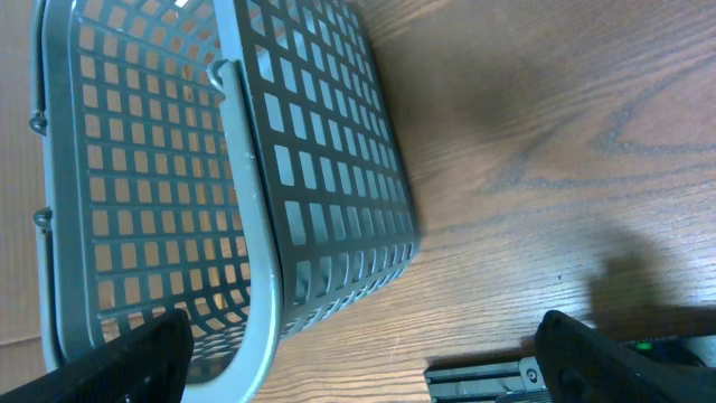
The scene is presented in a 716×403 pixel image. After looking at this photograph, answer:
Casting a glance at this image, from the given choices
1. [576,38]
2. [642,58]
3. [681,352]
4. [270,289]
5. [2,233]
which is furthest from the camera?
[2,233]

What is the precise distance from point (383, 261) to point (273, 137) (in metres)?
0.143

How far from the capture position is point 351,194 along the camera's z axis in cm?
26.6

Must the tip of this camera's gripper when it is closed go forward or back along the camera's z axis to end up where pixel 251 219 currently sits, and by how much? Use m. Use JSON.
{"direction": "forward", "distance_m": 0.071}

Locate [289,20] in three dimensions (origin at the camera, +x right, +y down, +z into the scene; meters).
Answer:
(-0.053, -0.134, 0.267)

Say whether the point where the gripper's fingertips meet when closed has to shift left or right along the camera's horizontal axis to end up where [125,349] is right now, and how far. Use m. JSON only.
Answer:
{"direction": "left", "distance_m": 0.046}

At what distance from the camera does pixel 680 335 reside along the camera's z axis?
11.48 inches

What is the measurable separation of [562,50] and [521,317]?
0.857 ft

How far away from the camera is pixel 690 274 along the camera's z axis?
0.290 meters

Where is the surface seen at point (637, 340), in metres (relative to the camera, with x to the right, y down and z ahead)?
(0.235, 0.118, 0.305)

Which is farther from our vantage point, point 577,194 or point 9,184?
point 9,184

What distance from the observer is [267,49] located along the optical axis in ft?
0.727

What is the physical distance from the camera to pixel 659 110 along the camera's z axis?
0.304 m

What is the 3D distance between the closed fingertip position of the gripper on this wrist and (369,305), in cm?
36.5

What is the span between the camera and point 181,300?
33.6cm

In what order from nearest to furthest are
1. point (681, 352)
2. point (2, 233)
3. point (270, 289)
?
1. point (270, 289)
2. point (681, 352)
3. point (2, 233)

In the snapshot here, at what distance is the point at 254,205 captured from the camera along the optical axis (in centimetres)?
16.5

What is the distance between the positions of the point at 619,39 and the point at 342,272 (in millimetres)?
323

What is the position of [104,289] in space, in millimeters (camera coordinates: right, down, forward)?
(-198, 68, 279)

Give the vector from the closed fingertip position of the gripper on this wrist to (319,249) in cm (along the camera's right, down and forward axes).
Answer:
(-2.2, -0.8, 10.4)

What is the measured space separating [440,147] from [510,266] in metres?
0.148

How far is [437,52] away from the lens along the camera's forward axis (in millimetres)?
414

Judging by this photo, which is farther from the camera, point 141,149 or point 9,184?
point 9,184

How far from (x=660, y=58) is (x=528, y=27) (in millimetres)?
117

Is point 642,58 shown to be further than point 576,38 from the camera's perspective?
No

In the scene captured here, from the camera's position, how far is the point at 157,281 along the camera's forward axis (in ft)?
1.052

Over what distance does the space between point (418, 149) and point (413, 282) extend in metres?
0.154
